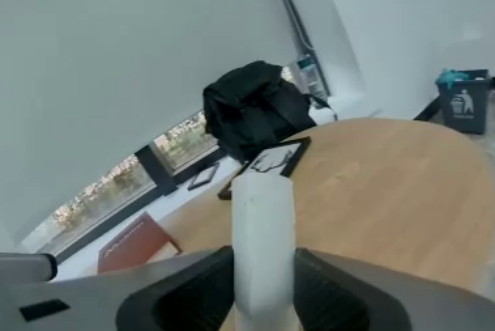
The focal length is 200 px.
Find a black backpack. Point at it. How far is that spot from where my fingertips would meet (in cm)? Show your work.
Where the fingertips would meet: pixel (254, 251), depth ≈ 10.7 cm
Black backpack: pixel (252, 109), depth ≈ 67.9 cm
Forward = object depth − fingertip depth = 67.9 − 10.7 = 57.2 cm
Right of the fingertips ≈ -4.2 cm
Down from the fingertips ≈ -22.5 cm
Distance = √(forward² + right² + down²) = √(57.2² + (-4.2)² + (-22.5)²) = 61.6 cm
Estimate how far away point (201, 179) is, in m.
0.76
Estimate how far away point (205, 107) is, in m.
0.73
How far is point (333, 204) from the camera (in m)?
0.25
